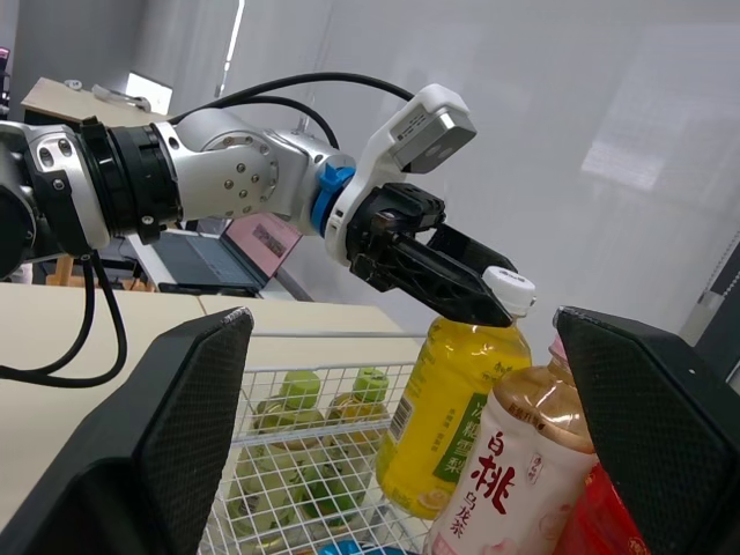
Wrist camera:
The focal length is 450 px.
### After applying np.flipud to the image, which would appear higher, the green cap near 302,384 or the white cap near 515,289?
The green cap

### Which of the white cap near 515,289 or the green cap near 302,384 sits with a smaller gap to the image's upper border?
The white cap

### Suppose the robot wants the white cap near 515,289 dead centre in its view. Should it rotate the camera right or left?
Right

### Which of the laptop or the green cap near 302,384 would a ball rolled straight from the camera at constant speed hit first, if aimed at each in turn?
The green cap

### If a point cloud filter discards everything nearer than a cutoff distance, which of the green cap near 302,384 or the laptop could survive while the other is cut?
The laptop

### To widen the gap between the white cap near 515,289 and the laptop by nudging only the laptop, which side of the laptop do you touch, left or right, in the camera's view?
Right

